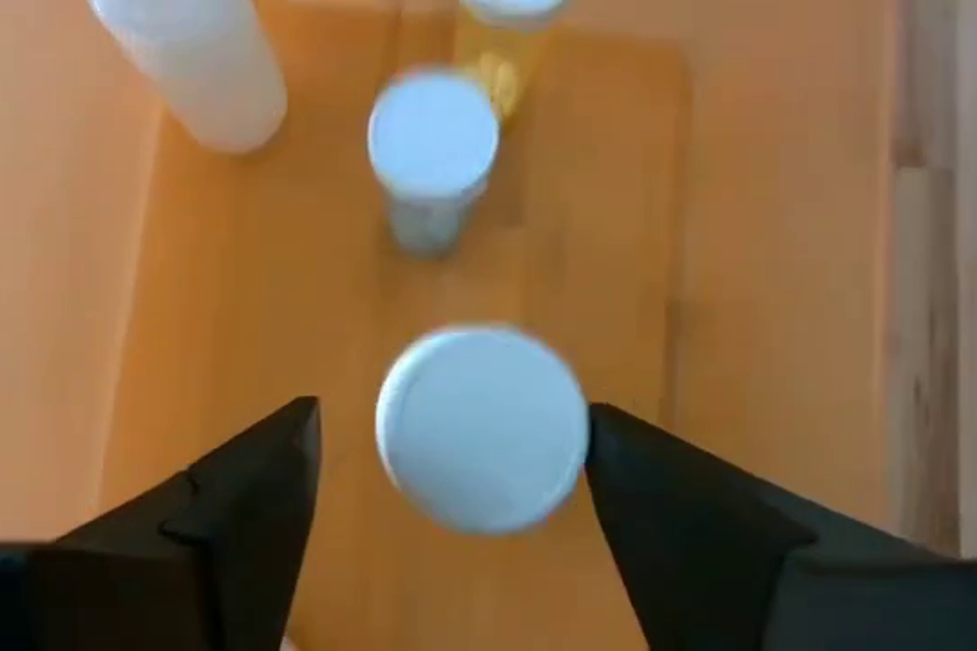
* **lateral and vertical end effector move to the pill bottle at (480, 427):** 0.2 cm to the right; 0.5 cm up.
